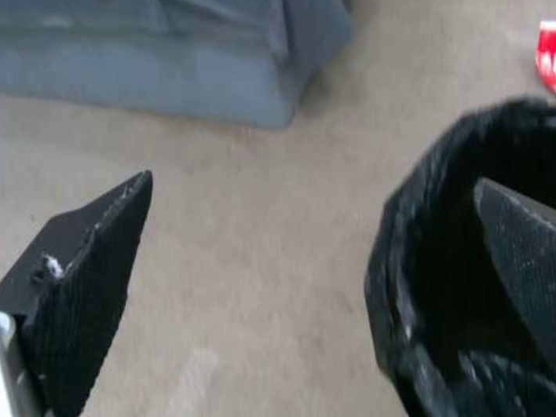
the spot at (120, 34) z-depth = 0.767 meters.
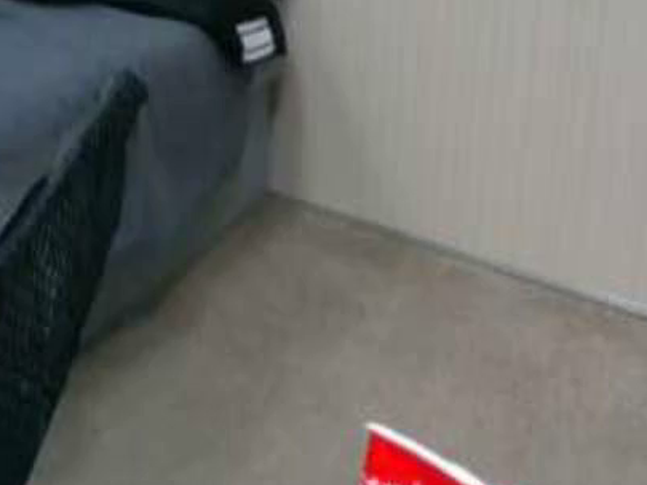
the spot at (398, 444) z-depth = 0.787 meters.
